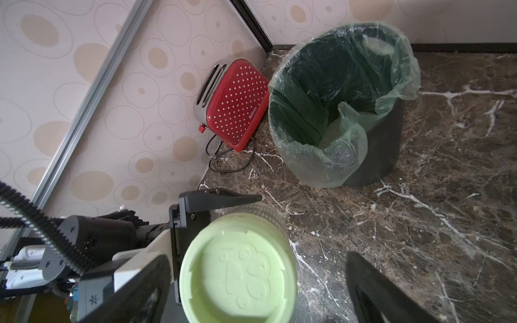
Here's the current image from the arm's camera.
* **hand-frame displacement to the green lid:** 1.4cm left, 3.1cm down and 1.3cm forward
